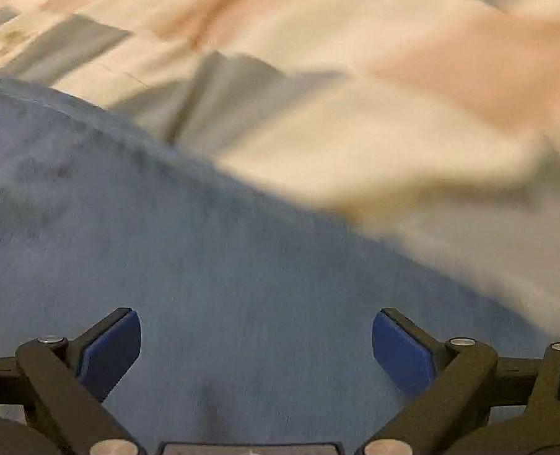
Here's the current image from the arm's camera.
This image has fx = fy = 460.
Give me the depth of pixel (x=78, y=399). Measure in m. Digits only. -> 0.069
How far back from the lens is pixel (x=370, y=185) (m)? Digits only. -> 0.251
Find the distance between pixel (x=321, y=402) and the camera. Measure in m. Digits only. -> 0.176
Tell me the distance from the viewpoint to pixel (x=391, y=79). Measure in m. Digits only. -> 0.283
